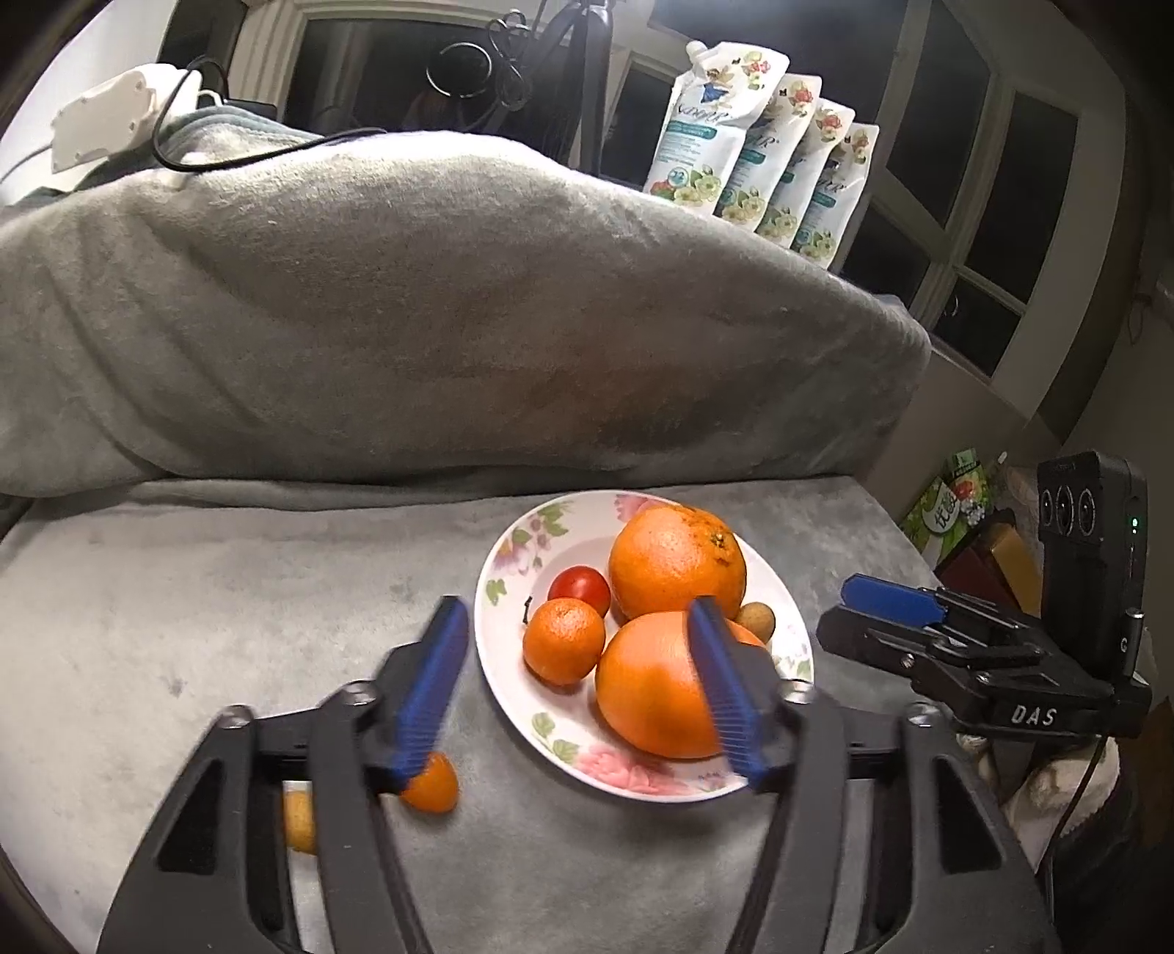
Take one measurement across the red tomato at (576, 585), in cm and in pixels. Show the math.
Real size ≈ 2.8 cm
Edge pixels: (554, 579), (610, 596)
Apparent size = sqrt((610 - 554)^2 + (596 - 579)^2) = 59 px
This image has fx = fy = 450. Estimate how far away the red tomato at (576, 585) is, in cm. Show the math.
Distance = focal length * real size / apparent size = 450 * 2.8 / 59 = 21.4 cm
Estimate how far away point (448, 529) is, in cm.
25.1
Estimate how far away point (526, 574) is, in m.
0.218
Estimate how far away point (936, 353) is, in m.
0.386
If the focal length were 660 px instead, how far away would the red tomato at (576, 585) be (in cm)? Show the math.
Distance = focal length * real size / apparent size = 660 * 2.8 / 59 = 31.3 cm
